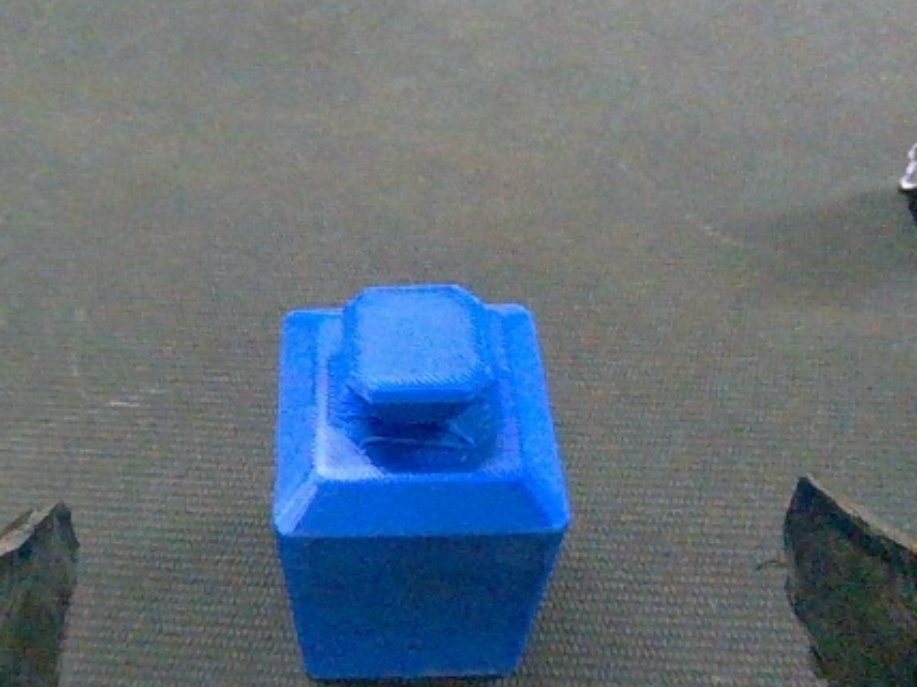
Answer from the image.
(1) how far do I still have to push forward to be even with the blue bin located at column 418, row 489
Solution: approximately 3 centimeters
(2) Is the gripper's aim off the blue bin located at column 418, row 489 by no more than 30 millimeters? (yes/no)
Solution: yes
